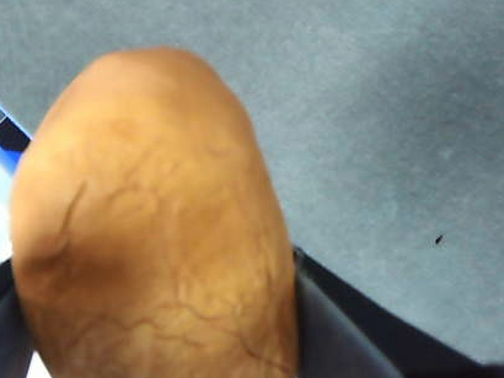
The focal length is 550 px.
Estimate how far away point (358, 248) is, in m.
0.324
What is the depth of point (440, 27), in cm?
31.4
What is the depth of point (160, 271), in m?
0.089
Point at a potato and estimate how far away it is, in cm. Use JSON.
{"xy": [154, 264], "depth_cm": 8.9}
